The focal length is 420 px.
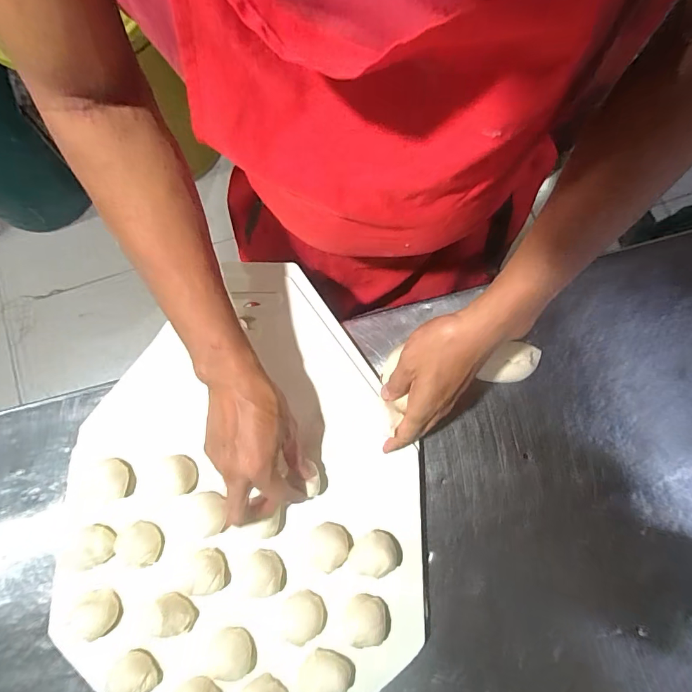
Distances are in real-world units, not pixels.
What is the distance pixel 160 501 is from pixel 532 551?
42.6cm

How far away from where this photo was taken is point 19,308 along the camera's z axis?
1.36 meters

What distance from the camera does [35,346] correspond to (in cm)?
135.1

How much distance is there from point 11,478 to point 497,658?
23.64 inches

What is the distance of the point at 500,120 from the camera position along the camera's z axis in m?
0.27

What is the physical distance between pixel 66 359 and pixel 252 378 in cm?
126.2

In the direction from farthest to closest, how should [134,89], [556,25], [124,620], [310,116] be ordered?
[124,620] > [134,89] > [310,116] > [556,25]

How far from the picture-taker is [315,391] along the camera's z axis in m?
0.50

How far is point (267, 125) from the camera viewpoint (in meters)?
0.28

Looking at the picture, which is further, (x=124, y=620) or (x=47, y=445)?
(x=47, y=445)

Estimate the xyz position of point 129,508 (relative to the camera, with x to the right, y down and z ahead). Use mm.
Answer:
(-244, 183, 467)

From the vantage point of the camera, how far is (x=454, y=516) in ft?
1.58

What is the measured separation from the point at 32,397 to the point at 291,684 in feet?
4.36

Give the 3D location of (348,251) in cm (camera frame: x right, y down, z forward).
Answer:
(0.3, -9.6, 43.1)

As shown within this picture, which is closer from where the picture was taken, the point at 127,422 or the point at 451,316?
the point at 451,316

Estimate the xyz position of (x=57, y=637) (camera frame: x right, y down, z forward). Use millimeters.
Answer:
(-311, 315, 443)

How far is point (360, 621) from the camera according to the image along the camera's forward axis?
416mm

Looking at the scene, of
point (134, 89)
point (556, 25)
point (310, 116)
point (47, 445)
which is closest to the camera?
point (556, 25)

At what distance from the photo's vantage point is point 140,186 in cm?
33.5

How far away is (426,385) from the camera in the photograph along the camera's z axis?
37.1 centimetres

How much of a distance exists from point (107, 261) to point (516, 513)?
4.924 ft

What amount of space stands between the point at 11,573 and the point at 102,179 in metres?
0.46

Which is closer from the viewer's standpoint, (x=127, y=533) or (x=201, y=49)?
(x=201, y=49)
